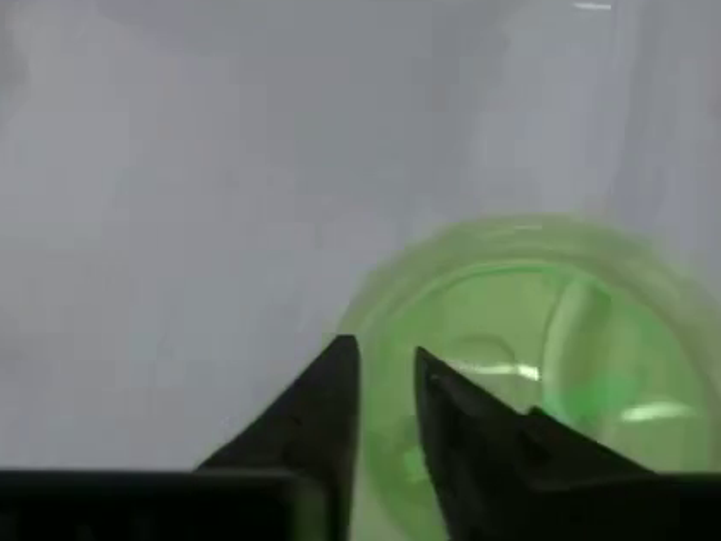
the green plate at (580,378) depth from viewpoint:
8.6 in
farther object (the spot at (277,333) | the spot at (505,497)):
the spot at (277,333)
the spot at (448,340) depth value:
9.1 in
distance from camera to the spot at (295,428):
2.7 in
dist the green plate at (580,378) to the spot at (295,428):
7.0 in
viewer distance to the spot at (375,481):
8.8 in
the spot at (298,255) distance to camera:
9.8 in
